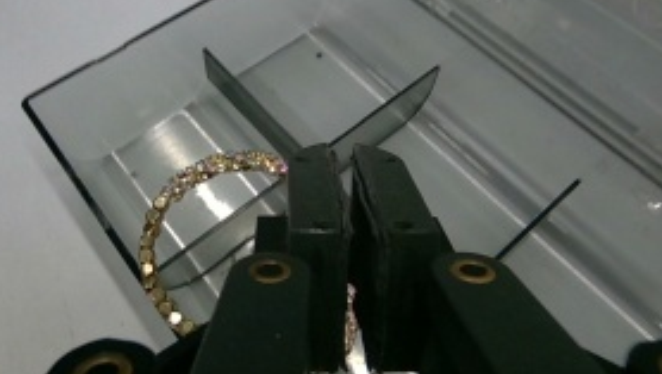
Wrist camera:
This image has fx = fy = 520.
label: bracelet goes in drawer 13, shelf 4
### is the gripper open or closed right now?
it's nearly closed, with just a narrow gap between the fingers.

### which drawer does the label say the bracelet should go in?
drawer 13

### Estimate how far from the lens the surface at (x=389, y=89) is.
20.5 cm.

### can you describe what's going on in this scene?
a black gripper is reaching over a clear plastic box with thin see-through dividers. a shiny gold beaded bracelet is curved around to the left of the gripper. the box sits on a plain pale surface.

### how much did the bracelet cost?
can't tell from the photo

### Check the photo: how much farther is the surface at (x=160, y=58) than the surface at (x=389, y=175)?
Approximately 7.4 cm.

### Which is closer: the surface at (x=444, y=325), the box at pixel (x=103, y=108)?
That's the surface at (x=444, y=325).

### How far into the scene is the surface at (x=594, y=113), counting from the camera?
Its depth is about 15.2 cm.

